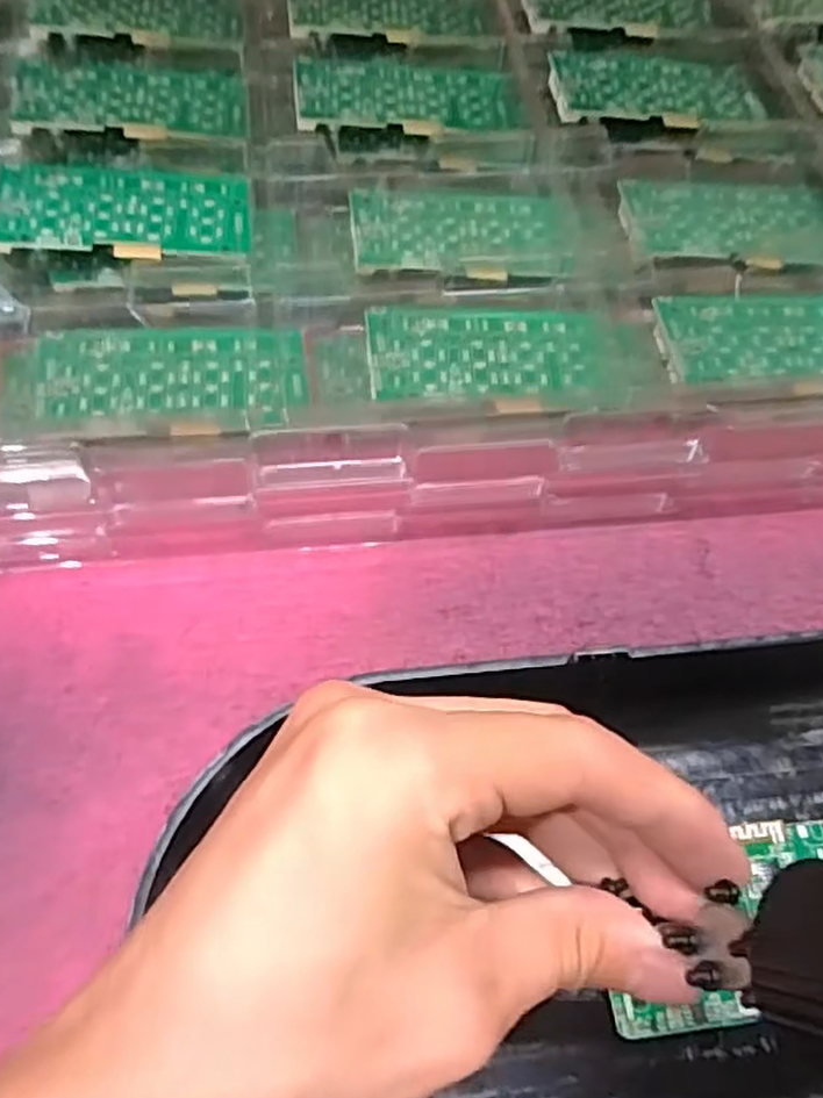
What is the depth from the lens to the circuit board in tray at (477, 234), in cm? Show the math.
Edge pixels: (350, 229), (576, 240)
Actual size parallel to the image plane ≈ 9.3 cm
Apparent size = √((576 − 350)² + (240 − 229)²) = 226 px
Focal length ≈ 820 px
Depth = focal length × actual size / apparent size = 820 × 9.3 / 226 = 33.7 cm
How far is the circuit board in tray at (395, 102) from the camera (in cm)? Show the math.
Edge pixels: (293, 91), (521, 103)
Actual size parallel to the image plane ≈ 10.0 cm
Apparent size = √((521 − 293)² + (103 − 91)²) = 228 px
Depth = focal length × actual size / apparent size = 820 × 10.0 / 228 = 36.0 cm
